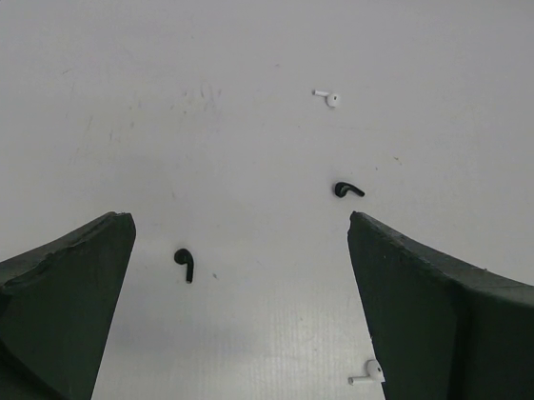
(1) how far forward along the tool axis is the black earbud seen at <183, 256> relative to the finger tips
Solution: 8.4 cm.
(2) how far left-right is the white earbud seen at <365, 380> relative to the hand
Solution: Right by 11.3 cm.
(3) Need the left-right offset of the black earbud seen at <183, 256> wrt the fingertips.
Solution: Left by 5.2 cm.
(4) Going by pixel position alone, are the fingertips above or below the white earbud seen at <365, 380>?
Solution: Above.
